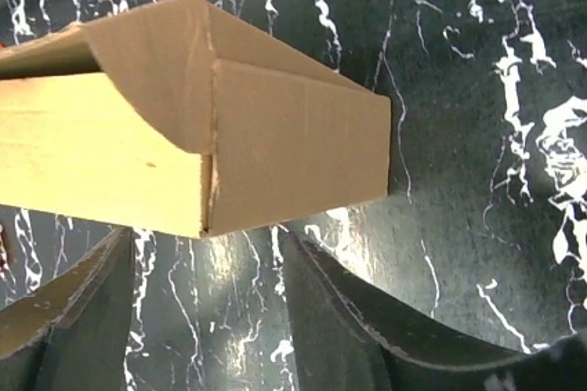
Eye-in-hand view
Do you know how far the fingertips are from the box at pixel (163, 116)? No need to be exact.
44 millimeters
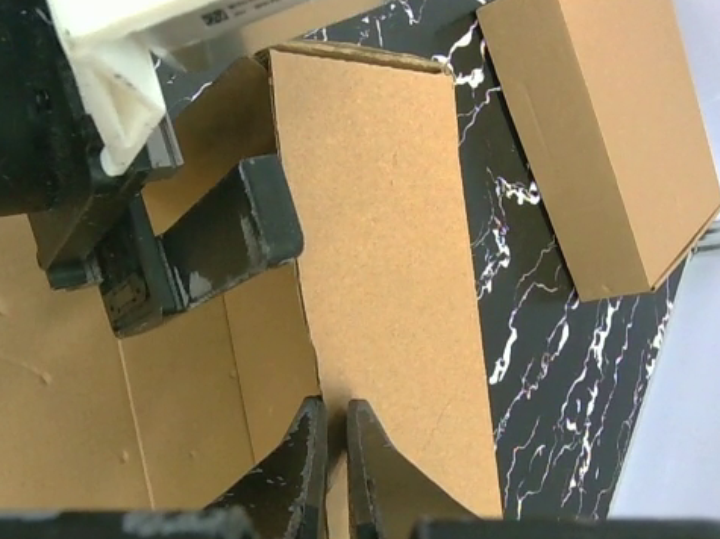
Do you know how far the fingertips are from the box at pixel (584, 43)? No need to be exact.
408 millimeters
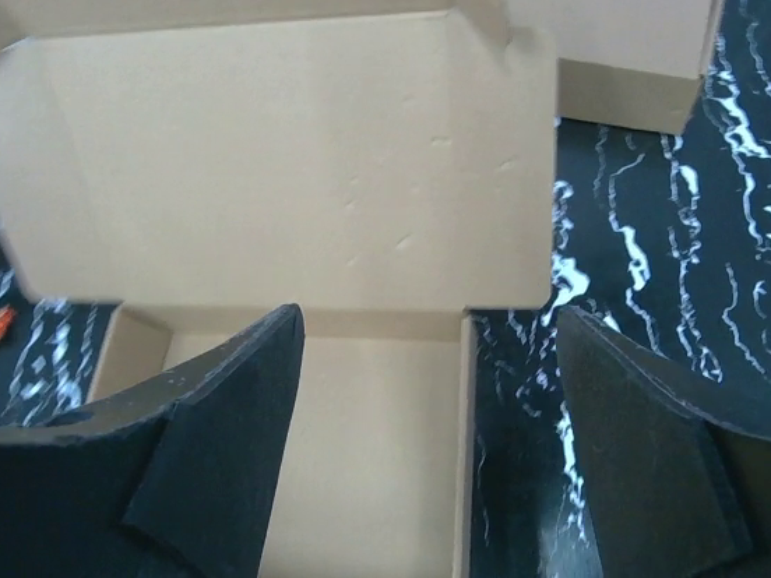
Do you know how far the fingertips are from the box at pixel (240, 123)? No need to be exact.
228 millimeters
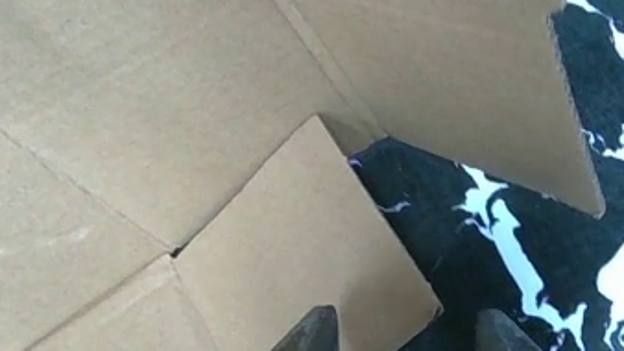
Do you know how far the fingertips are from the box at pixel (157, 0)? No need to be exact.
78 millimeters
